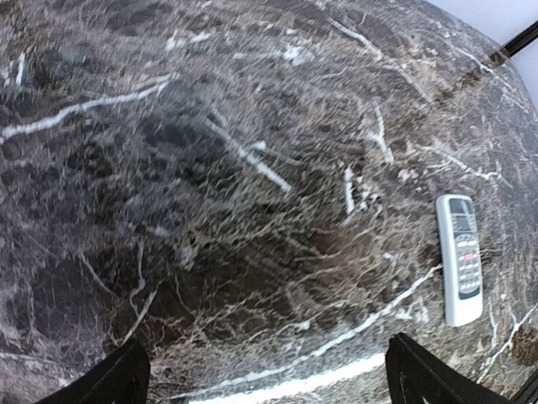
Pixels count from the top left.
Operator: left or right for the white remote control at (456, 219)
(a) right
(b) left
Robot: (a) right
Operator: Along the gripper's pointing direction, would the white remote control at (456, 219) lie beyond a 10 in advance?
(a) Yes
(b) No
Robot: (b) No
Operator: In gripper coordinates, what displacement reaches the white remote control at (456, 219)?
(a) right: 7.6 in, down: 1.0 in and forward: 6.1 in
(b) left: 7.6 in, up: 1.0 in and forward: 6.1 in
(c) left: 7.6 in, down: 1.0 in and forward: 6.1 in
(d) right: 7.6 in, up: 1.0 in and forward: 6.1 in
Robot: (a) right: 7.6 in, down: 1.0 in and forward: 6.1 in
